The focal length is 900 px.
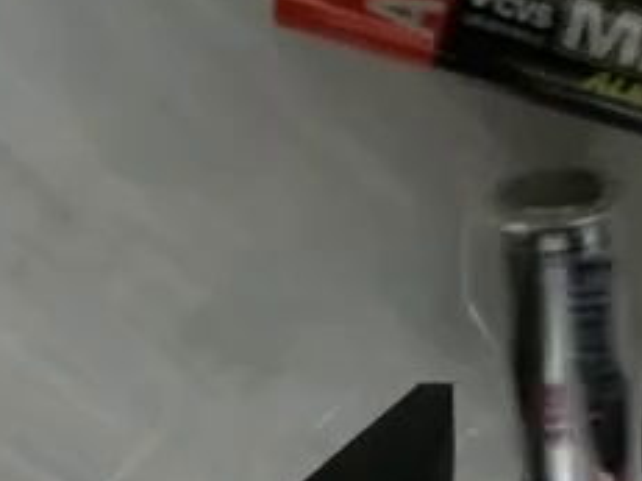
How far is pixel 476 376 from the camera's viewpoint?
105mm

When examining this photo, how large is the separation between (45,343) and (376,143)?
0.163 ft

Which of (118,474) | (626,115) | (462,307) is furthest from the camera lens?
(118,474)

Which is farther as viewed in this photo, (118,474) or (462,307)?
(118,474)

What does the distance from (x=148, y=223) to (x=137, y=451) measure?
3.5 centimetres

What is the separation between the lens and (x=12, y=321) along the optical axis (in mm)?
114

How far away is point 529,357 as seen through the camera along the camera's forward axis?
91 millimetres

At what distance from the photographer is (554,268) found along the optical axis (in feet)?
0.283

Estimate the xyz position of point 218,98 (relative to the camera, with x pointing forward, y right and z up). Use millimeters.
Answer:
(94, -10, 14)

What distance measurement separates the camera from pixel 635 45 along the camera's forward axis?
7.4 centimetres

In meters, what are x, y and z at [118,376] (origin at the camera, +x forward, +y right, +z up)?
(0.115, -0.024, -0.017)

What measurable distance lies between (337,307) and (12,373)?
4.3 cm

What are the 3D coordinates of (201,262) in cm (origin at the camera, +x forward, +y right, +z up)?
(10.4, -1.3, -0.3)

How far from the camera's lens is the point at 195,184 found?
0.327ft

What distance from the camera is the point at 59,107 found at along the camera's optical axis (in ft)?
0.323

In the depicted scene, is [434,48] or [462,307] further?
[462,307]

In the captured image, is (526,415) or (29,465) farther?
(29,465)

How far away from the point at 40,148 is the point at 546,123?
0.175 ft

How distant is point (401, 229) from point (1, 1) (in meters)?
0.045

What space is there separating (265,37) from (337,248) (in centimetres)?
2.4

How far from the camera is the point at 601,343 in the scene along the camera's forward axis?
8.9cm

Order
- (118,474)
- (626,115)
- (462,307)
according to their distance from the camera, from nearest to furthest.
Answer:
1. (626,115)
2. (462,307)
3. (118,474)

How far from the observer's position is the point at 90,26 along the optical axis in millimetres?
93
